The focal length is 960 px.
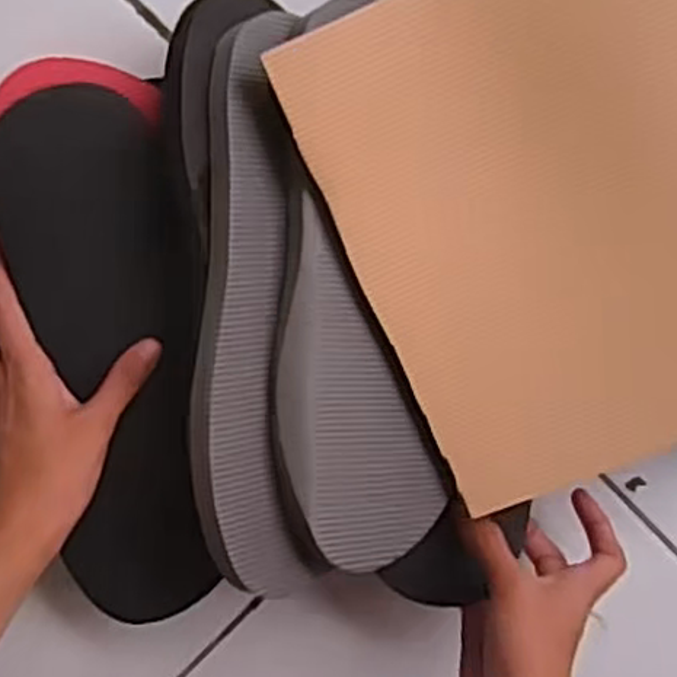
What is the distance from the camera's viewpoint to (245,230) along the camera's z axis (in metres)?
0.423

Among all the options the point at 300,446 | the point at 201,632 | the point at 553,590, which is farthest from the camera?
the point at 201,632

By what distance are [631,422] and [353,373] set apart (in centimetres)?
13.3

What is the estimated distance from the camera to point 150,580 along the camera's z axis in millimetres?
478

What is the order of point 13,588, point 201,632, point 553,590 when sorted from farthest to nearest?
1. point 201,632
2. point 553,590
3. point 13,588

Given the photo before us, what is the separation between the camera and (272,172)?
432 millimetres

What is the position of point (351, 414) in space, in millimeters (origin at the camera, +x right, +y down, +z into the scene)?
(5, 34, 438)

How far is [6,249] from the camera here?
0.447 meters

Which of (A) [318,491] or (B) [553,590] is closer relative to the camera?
(A) [318,491]

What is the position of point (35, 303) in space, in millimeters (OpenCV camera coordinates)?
(-144, -16, 447)

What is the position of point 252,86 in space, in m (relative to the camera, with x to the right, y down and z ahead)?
(-0.039, -0.114, 0.425)

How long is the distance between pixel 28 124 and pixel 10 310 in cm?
8.8

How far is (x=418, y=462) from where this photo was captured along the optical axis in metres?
0.463

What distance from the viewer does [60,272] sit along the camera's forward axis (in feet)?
1.473

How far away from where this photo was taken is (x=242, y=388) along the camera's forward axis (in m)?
0.417

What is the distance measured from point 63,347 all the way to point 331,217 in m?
0.141

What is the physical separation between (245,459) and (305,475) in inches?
1.07

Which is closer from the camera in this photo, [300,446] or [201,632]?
[300,446]

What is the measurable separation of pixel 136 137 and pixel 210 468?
0.160m

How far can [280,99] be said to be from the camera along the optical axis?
413mm

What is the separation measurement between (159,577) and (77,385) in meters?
0.106

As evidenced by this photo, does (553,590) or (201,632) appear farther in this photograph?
(201,632)

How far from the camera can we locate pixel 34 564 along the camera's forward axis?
1.284 feet
